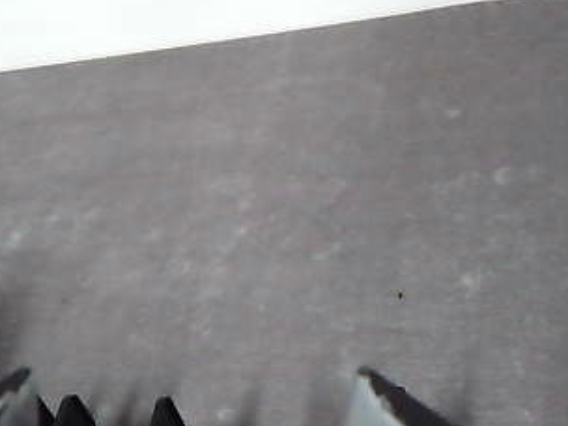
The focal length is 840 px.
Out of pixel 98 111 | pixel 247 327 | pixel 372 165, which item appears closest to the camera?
pixel 247 327

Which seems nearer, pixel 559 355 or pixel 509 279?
pixel 559 355

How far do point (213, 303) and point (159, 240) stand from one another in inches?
3.07

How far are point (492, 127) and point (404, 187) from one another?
0.073 meters

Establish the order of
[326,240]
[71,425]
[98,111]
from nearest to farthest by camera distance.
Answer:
1. [71,425]
2. [326,240]
3. [98,111]

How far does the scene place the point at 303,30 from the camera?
2.345 ft

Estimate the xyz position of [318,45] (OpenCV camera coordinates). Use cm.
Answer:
(2.8, -13.6, 69.3)

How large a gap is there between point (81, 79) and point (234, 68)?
151 millimetres

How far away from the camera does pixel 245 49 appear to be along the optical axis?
71.7 centimetres

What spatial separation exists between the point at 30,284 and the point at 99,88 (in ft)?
0.729

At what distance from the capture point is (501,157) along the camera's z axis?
55.5 cm

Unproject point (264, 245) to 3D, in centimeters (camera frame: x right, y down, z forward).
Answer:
(-1.3, 2.1, 55.3)

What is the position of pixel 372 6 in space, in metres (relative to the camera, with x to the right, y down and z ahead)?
(0.071, -0.168, 0.701)

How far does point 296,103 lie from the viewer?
647 mm

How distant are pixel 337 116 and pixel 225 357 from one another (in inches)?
8.44

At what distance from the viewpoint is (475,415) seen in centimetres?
43.5

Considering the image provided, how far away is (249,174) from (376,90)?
0.115 meters

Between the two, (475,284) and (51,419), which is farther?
(475,284)

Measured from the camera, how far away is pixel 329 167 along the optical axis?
23.17 inches

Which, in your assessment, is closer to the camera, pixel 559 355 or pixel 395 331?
pixel 559 355

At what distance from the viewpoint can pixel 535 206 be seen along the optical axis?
52.0 cm

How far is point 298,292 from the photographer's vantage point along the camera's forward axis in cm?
52.0

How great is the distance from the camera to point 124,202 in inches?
24.32
